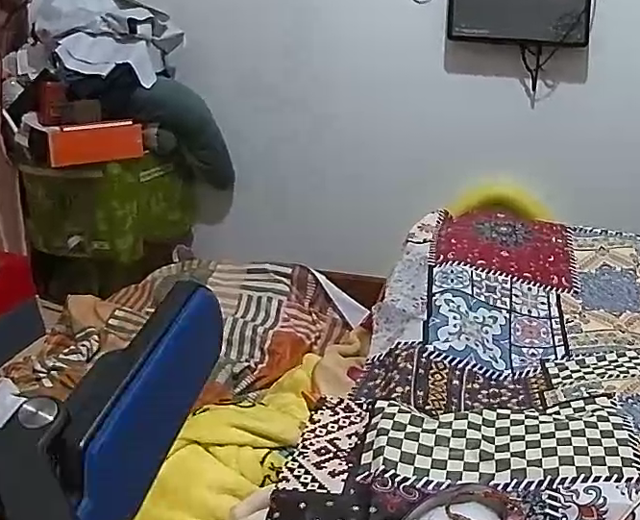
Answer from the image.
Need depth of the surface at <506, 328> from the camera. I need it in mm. Approximately 850 millimetres
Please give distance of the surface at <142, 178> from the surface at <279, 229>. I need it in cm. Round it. Approximately 50 centimetres
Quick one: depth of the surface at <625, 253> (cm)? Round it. Approximately 95 centimetres
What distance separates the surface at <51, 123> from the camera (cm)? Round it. Approximately 159 centimetres
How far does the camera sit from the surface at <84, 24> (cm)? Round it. Approximately 161 centimetres
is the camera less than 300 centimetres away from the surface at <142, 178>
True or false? True
